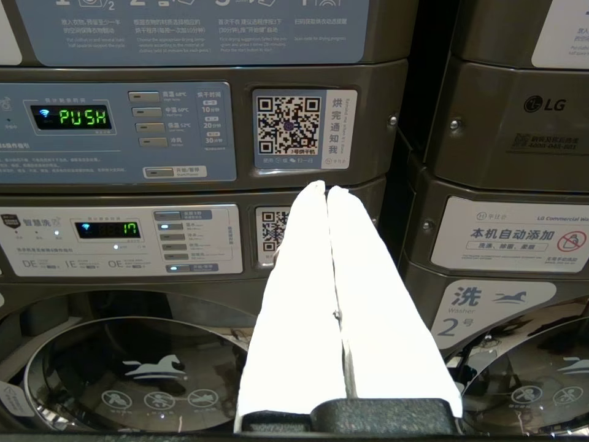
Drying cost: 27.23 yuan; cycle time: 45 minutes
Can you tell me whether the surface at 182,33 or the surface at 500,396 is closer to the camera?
The surface at 182,33.
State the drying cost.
27.23 yuan
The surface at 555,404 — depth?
74.5 cm.
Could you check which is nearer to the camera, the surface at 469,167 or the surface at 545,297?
The surface at 469,167.
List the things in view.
laundry machines, control panels, digital displays, buttons, QR codes, labels, round doors, white gripper fingers
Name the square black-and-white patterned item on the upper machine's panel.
a QR code
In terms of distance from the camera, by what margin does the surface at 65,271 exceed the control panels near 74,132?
10.9 cm.
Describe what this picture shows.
A gripper with two white fingers is held in front of dark grey stacked commercial laundry machines with control panels, lit displays and Chinese labels.
